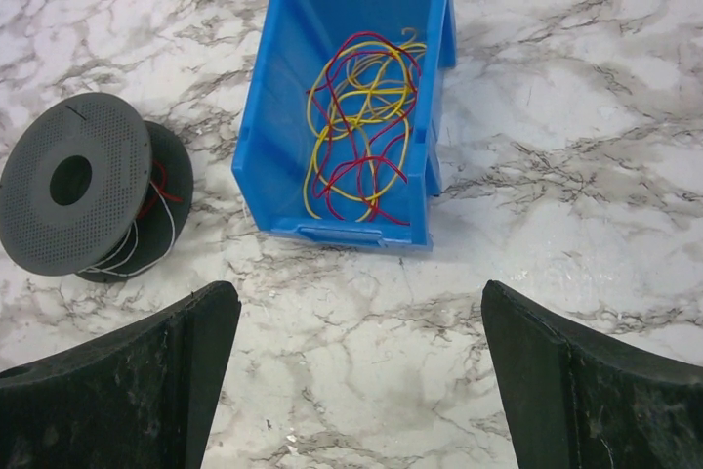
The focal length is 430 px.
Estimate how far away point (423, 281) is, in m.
0.386
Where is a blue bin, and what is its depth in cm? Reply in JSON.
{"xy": [308, 24], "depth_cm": 40.2}
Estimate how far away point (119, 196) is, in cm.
40.9
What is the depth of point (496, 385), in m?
0.352
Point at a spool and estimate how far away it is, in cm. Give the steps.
Position in the image: (89, 156)
Opposite edges: (14, 146), (170, 247)
Span in the image = √((170 - 14)² + (247 - 146)²) = 186 px
Real span ≈ 20.5 cm
Distance = focal length × real span / span in the image = 430 × 20.5 / 186 = 47.4 cm
